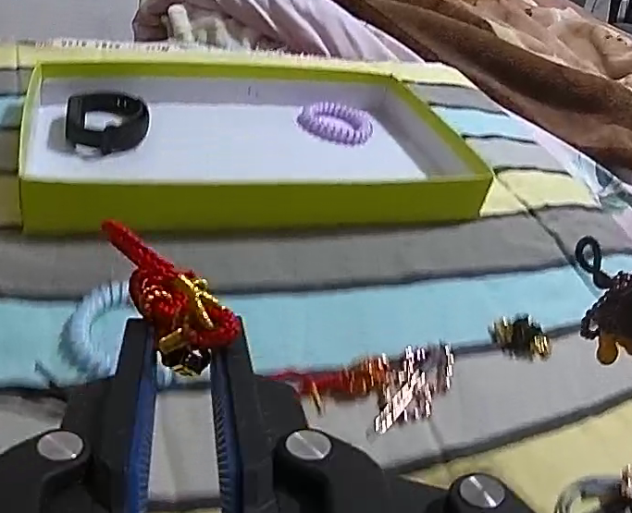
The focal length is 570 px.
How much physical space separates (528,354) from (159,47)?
1.289ft

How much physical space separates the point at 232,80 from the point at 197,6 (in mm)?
408

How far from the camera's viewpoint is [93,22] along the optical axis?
1302 mm

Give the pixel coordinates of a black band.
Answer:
(105, 119)

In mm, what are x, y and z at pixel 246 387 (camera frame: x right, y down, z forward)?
(-11, 22, 93)

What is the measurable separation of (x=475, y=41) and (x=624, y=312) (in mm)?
671

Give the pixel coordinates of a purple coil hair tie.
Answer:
[336,122]

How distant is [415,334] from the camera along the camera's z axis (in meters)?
0.27

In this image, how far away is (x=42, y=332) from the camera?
213mm

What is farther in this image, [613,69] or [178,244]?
[613,69]

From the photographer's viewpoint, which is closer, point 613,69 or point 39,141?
point 39,141

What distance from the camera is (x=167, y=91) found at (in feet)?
1.25

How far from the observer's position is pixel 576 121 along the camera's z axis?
721 mm

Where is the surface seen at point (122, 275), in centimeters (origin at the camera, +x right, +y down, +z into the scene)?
(-8.8, 1.0, 25.1)

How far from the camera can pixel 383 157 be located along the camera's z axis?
0.40 meters

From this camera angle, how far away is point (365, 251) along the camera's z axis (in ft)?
1.02

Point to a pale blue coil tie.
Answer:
(86, 330)

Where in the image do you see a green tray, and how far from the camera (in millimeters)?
[245, 200], 283 millimeters

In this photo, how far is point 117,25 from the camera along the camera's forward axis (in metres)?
1.36

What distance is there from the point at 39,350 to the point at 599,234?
1.211 ft

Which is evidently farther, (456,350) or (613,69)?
(613,69)
